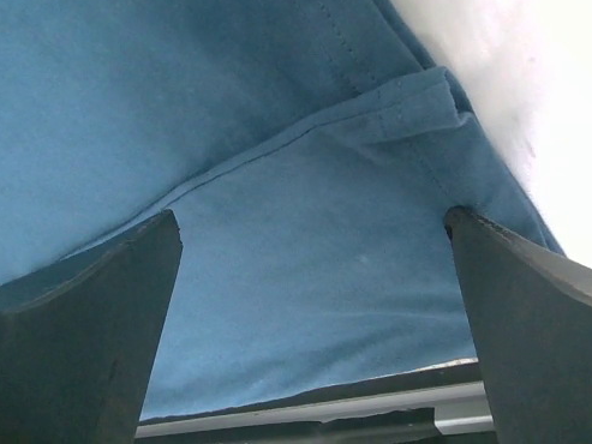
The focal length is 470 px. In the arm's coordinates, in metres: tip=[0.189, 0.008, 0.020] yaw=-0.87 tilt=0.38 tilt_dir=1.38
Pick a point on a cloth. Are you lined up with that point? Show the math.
Cloth: pixel (160, 40)
Going straight down, the gripper lands at: (323, 200)
Offset right in the image ≈ -0.050 m
Offset up in the image ≈ 0.050 m
Image right, in the arm's axes = (cos(yaw), sin(yaw)) = (cos(-0.87), sin(-0.87)) = (0.645, -0.764)
Image up, in the arm's axes = (-sin(yaw), cos(yaw)) = (0.764, 0.645)
Move = offset right * image right + offset up * image up = -0.050 * (0.645, -0.764) + 0.050 * (0.764, 0.645) = (0.006, 0.070) m
Target = tip + move = (0.189, 0.008) + (0.006, 0.070) = (0.195, 0.078) m
Distance to move = sqrt(0.006^2 + 0.070^2) = 0.070 m
Lined up (within 0.02 m)? 0.070 >= 0.02, so no
